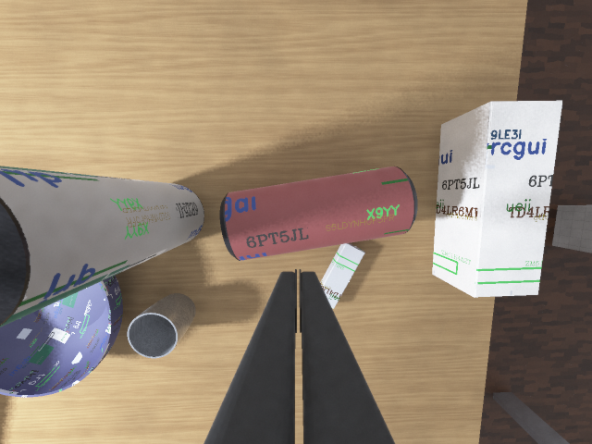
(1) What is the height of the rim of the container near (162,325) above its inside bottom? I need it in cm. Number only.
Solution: 3.3
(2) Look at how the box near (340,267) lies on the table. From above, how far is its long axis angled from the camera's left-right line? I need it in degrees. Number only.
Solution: 63
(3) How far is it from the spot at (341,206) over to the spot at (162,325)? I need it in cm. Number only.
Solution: 19.4
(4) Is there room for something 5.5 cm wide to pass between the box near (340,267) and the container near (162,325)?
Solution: Yes
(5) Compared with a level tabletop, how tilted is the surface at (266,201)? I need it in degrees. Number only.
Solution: 37
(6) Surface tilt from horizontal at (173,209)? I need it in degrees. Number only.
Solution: 90
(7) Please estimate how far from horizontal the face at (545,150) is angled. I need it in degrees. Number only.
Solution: 0
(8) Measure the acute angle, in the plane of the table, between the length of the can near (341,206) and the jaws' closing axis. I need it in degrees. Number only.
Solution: 9
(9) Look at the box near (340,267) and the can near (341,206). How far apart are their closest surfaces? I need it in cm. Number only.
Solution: 0.8
